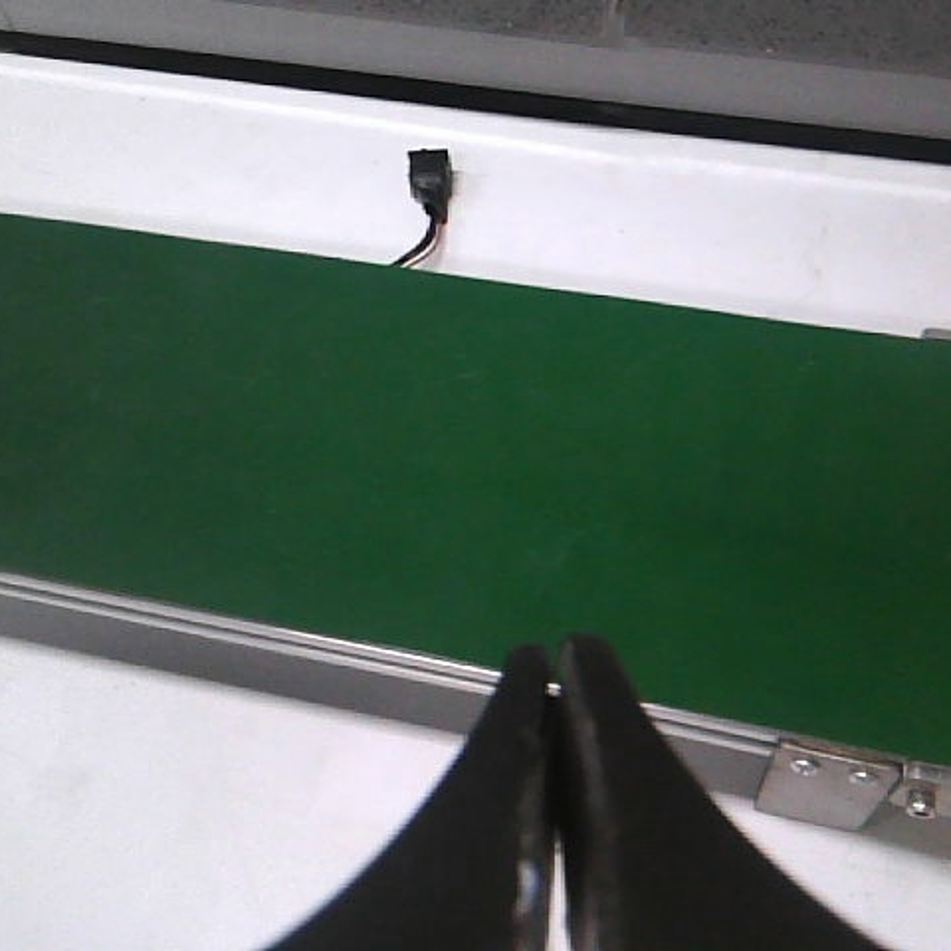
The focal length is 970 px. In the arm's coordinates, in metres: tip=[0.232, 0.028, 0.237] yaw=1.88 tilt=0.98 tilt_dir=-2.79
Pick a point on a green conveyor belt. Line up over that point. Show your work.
Green conveyor belt: at (884, 543)
Where the gripper would land: (621, 949)
Offset right in the picture ≈ 0.085 m
Offset up in the picture ≈ 0.108 m
Picture right, in the arm's axes = (cos(yaw), sin(yaw)) = (cos(1.88), sin(1.88)) = (-0.304, 0.953)
Picture up, in the arm's axes = (-sin(yaw), cos(yaw)) = (-0.953, -0.304)
Move = offset right × picture right + offset up × picture up = 0.085 × (-0.304, 0.953) + 0.108 × (-0.953, -0.304) = (-0.129, 0.048) m
New position = tip + move = (0.232, 0.028) + (-0.129, 0.048) = (0.103, 0.076) m
Distance to move = √((-0.129)² + 0.048²) = 0.138 m
Lined up to begin with (within 0.02 m)? 0.138 ≥ 0.02, so no
